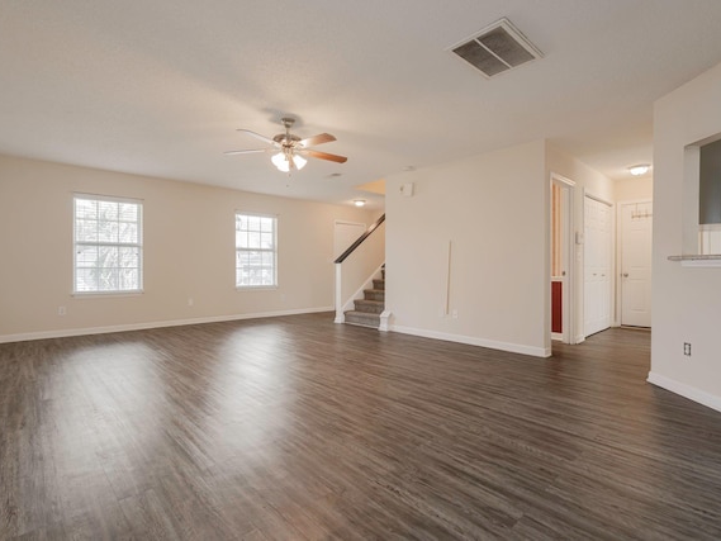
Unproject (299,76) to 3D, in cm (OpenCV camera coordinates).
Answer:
(-49, -159, 291)

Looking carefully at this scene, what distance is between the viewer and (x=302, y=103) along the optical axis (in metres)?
3.38

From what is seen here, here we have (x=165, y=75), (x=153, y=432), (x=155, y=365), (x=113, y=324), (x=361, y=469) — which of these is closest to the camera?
(x=361, y=469)

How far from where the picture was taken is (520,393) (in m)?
3.04

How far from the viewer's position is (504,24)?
2235 mm

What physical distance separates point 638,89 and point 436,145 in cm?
208

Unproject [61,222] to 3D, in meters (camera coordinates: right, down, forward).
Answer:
(-4.60, -0.74, 5.55)

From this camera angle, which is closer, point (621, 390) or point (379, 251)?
point (621, 390)

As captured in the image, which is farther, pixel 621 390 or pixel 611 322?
pixel 611 322

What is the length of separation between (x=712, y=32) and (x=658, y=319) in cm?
226

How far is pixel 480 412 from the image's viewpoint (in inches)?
105

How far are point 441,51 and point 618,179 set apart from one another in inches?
211

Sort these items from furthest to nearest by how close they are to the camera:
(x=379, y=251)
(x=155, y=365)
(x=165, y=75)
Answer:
(x=379, y=251)
(x=155, y=365)
(x=165, y=75)

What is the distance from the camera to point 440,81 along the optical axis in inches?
116

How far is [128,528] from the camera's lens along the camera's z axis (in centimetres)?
148

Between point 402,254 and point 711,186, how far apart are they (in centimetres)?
379

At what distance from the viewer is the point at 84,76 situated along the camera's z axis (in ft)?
9.68

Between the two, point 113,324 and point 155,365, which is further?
point 113,324

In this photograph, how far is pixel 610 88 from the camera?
9.87 feet

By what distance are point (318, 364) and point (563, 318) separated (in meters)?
3.60

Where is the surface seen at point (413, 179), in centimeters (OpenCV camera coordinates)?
(88, -150, 579)

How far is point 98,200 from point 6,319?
2128 millimetres

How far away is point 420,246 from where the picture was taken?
224 inches
